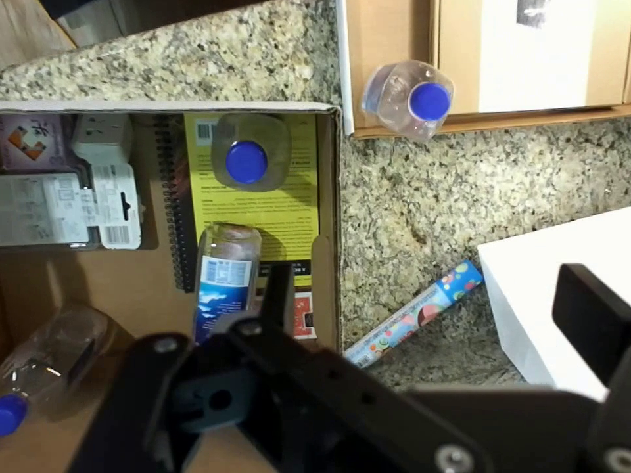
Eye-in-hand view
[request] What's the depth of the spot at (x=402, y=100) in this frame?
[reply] Approximately 41.4 cm.
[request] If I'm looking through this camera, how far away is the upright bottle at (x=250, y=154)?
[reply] Roughly 34.6 cm from the viewpoint.
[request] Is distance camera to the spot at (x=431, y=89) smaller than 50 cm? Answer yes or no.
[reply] yes
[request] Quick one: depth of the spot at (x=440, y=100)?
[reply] I'd say 38.8 cm.
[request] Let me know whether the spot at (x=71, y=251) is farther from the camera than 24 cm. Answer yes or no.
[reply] yes
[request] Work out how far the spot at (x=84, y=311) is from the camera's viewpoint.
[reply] About 60.5 cm from the camera.
